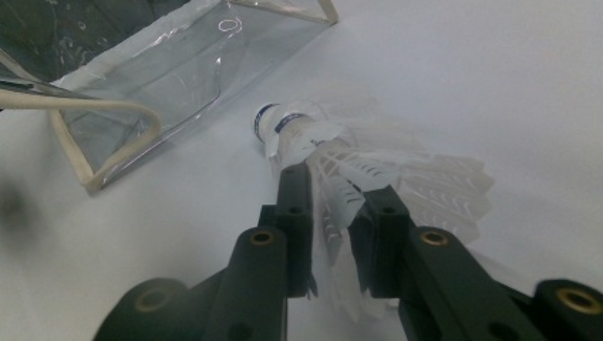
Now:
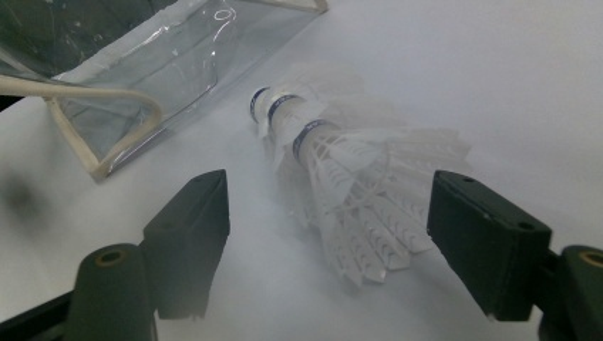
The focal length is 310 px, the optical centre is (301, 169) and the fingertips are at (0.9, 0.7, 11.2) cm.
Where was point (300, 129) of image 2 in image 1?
[309, 151]
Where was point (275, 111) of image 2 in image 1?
[282, 129]
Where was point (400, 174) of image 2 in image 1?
[410, 201]
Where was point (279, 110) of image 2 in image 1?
[286, 128]
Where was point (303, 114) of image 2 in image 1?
[313, 135]
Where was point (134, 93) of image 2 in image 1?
[132, 104]
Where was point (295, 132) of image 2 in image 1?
[303, 154]
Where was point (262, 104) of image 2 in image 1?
[269, 121]
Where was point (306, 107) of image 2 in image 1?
[316, 128]
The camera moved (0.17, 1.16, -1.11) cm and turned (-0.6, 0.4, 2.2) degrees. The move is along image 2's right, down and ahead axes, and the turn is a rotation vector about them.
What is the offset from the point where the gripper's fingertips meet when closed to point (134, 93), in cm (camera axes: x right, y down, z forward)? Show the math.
Match in image 1: (132, 104)
Lens distortion: small
With the camera's turn undone = (132, 104) rotated by (0.6, -0.4, -2.2) degrees = (126, 107)
Parallax in y = 107 - 93 = 14 px
Pixels from centre = 107 - 169 = -62 px
Depth = (focal length · move down - pixels from centre · move ahead) / parallax = (310 · 1.16 - (-62) · (-1.11)) / 14 = (359.6 - 68.82) / 14 = 290.78 / 14 = 20.8 cm
Right of the camera = (x - centre x) · depth / focal length = (134 - 301) · 20.8 / 310 = -11.2 cm
Down from the camera = (y - centre y) · depth / focal length = (93 - 169) · 20.8 / 310 = -5.1 cm
From the fingertips = (right, down, depth) - fingertips = (-11.2, -5.1, 20.8) - (0.9, 0.7, 11.2) = (-12.1, -5.8, 9.6) cm
Between the fingers? no
